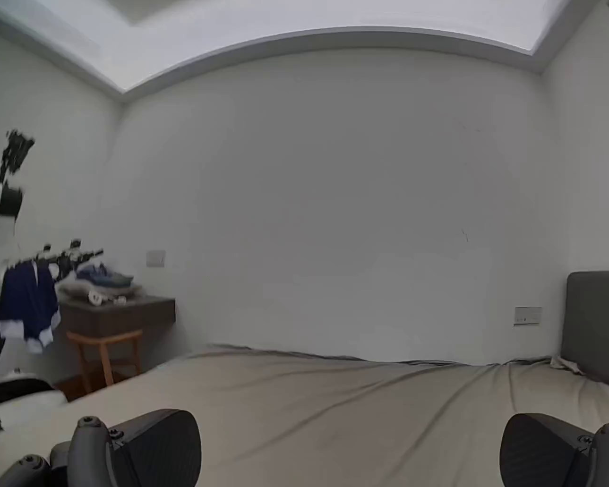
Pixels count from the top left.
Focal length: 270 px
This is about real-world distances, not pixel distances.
Between the spot at <375, 413> and the spot at <218, 181>, the distance is 1.4 m.
Of the pair the spot at <172, 148> and the spot at <375, 413>, the one farther out is the spot at <172, 148>.
The distance of the spot at <407, 226> from the spot at <224, 163> is about 1.1 m.
The distance from the camera to the spot at <395, 354> is 1.2 m.
